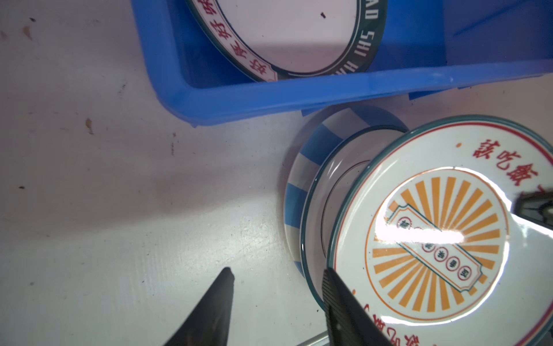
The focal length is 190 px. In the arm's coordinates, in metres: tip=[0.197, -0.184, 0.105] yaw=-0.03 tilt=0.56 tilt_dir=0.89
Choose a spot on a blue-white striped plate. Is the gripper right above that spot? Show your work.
Blue-white striped plate: at (325, 138)
Where the gripper would land: (239, 224)
Error right in the picture ~ 0.083 m
Error up in the picture ~ 0.078 m
Picture right, in the arm's axes = (cos(yaw), sin(yaw)) = (cos(-0.03), sin(-0.03)) = (1.000, -0.030)
Picture up, in the arm's axes = (-sin(yaw), cos(yaw)) = (0.030, 1.000)
Move = error right * picture right + error up * picture up = 0.083 * (1.000, -0.030) + 0.078 * (0.030, 1.000) = (0.085, 0.076) m
Goal = tip + move = (0.197, -0.184) + (0.085, 0.076) = (0.282, -0.108) m
Length of the move = sqrt(0.085**2 + 0.076**2) = 0.114 m
Lined up (within 0.02 m)? 0.114 >= 0.02, so no
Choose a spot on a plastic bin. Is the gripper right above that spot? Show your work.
Plastic bin: at (452, 43)
Where the gripper would land: (239, 224)
Error right in the picture ~ 0.274 m
Error up in the picture ~ 0.199 m
Picture right, in the arm's axes = (cos(yaw), sin(yaw)) = (cos(-0.03), sin(-0.03)) = (1.000, -0.030)
Picture up, in the arm's axes = (-sin(yaw), cos(yaw)) = (0.030, 1.000)
Move = error right * picture right + error up * picture up = 0.274 * (1.000, -0.030) + 0.199 * (0.030, 1.000) = (0.280, 0.191) m
Goal = tip + move = (0.197, -0.184) + (0.280, 0.191) = (0.477, 0.007) m
Length of the move = sqrt(0.280**2 + 0.191**2) = 0.339 m
Lined up (within 0.02 m)? 0.339 >= 0.02, so no
